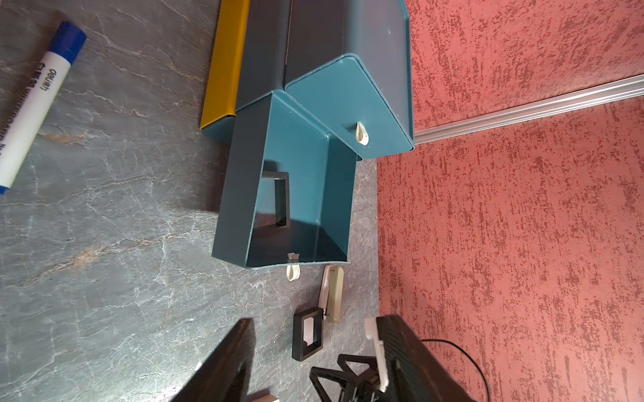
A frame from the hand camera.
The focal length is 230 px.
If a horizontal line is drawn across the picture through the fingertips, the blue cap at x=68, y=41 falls above it.
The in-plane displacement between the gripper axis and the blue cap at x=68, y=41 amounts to 8.5 inches to the left and 4.5 inches up.
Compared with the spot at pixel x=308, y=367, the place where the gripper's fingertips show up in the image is higher.
